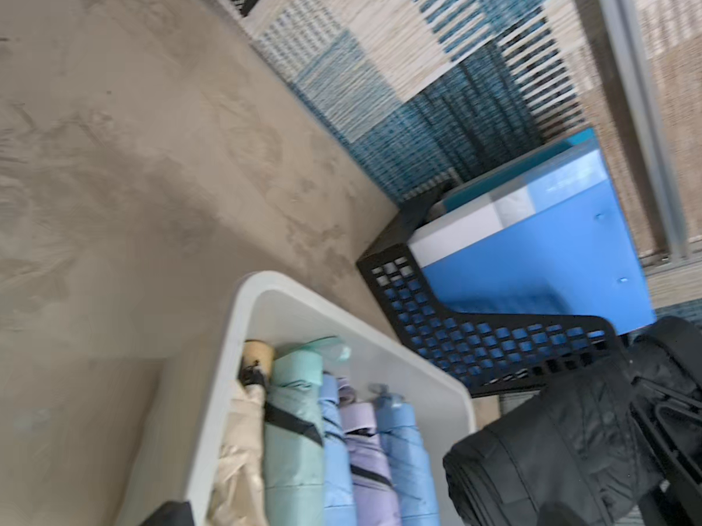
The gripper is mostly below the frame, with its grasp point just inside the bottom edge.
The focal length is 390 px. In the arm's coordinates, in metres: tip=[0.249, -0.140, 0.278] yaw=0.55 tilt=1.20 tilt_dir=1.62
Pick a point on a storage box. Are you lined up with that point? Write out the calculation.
Storage box: pixel (279, 313)
Spot straight below the gripper: (42, 523)
Gap right in the picture ≈ 0.067 m
Gap up in the picture ≈ 0.121 m
Picture right, in the arm's axes = (cos(yaw), sin(yaw)) = (cos(0.55), sin(0.55)) = (0.853, 0.523)
Picture up, in the arm's axes = (-sin(yaw), cos(yaw)) = (-0.523, 0.853)
Move = gap right * picture right + gap up * picture up = 0.067 * (0.853, 0.523) + 0.121 * (-0.523, 0.853) = (-0.006, 0.138) m
New position = tip + move = (0.249, -0.140) + (-0.006, 0.138) = (0.243, -0.002) m
Distance to move = sqrt((-0.006)^2 + 0.138^2) = 0.138 m
Lined up (within 0.02 m)? 0.138 >= 0.02, so no
